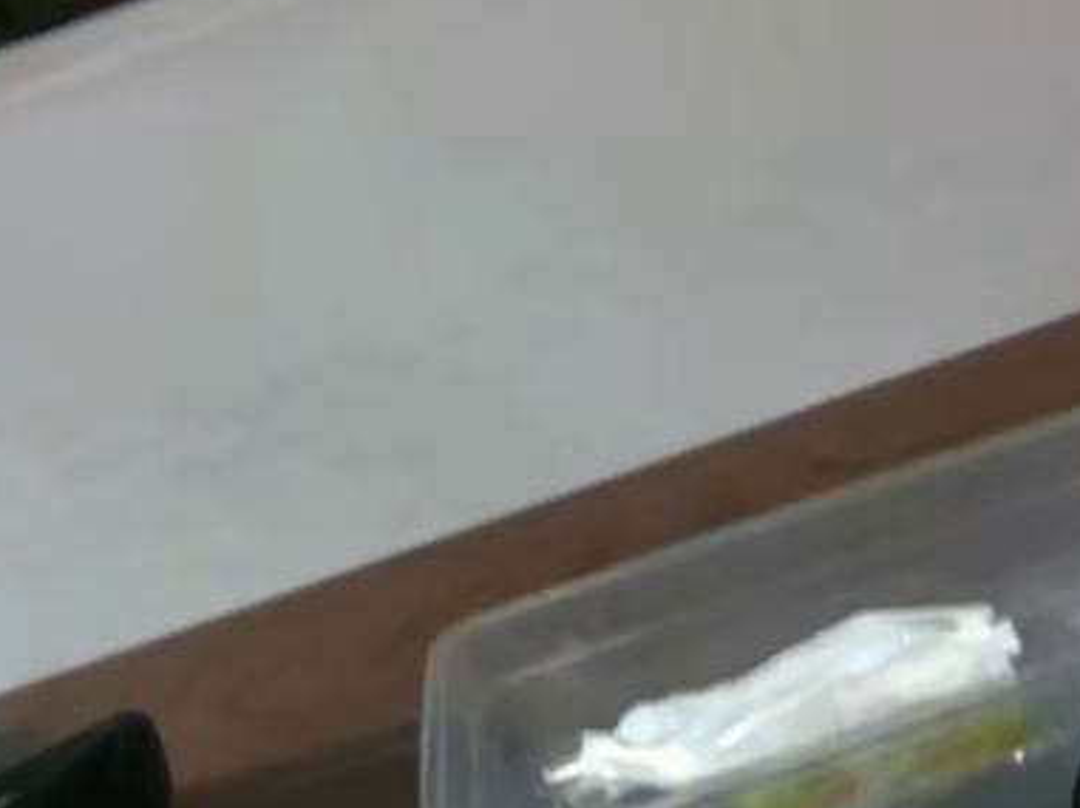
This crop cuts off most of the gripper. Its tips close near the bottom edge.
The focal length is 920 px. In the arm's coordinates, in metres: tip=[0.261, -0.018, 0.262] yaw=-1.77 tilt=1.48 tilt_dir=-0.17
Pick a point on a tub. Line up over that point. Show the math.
Tub: pixel (848, 696)
Where the gripper would land: below the image
Offset right in the image ≈ 0.029 m
Offset up in the image ≈ 0.230 m
Image right, in the arm's axes = (cos(yaw), sin(yaw)) = (cos(-1.77), sin(-1.77)) = (-0.198, -0.980)
Image up, in the arm's axes = (-sin(yaw), cos(yaw)) = (0.980, -0.198)
Move = offset right × image right + offset up × image up = 0.029 × (-0.198, -0.980) + 0.230 × (0.980, -0.198) = (0.220, -0.074) m
Goal = tip + move = (0.261, -0.018) + (0.220, -0.074) = (0.481, -0.092) m
Distance to move = √(0.220² + (-0.074)²) = 0.232 m
Lined up before moving (within 0.02 m)? 0.232 ≥ 0.02, so no
